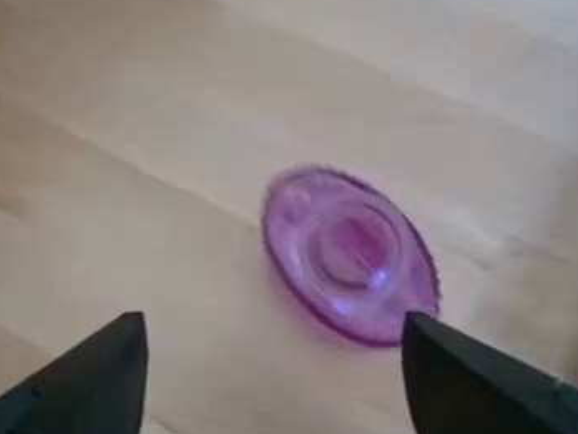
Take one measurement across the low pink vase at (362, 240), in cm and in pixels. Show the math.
Physical size ≈ 4.2 cm
Opposite edges: (296, 296), (399, 210)
Size in pixels = sqrt((399 - 296)^2 + (296 - 210)^2) = 134 px
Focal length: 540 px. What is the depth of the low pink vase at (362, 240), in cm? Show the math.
Distance from the camera = focal length * physical size / size in pixels = 540 * 4.2 / 134 = 16.9 cm
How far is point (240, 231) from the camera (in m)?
0.245
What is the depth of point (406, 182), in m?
0.243
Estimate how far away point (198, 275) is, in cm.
24.3
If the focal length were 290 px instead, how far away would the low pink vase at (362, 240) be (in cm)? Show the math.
Distance from the camera = focal length * physical size / size in pixels = 290 * 4.2 / 134 = 9.1 cm
